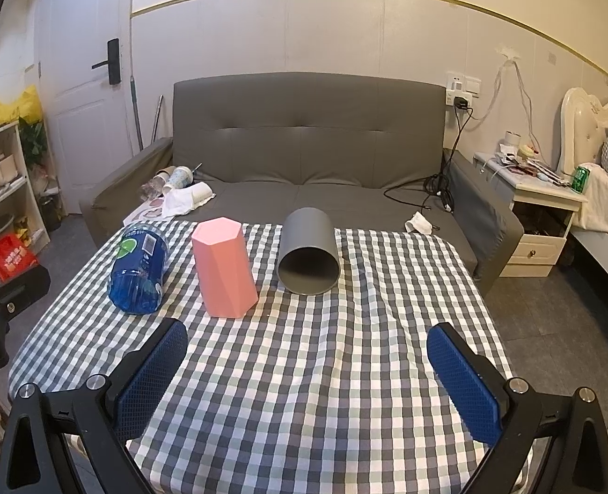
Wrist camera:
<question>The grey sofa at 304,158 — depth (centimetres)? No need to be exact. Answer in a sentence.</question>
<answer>The camera is 110 cm from the grey sofa at 304,158.</answer>
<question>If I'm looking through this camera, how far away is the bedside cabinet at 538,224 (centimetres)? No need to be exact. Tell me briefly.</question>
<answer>Roughly 105 cm.</answer>
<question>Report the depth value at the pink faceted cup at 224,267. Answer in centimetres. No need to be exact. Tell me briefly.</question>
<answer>27 cm from the camera.</answer>
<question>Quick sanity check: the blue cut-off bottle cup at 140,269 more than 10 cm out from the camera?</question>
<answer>yes</answer>
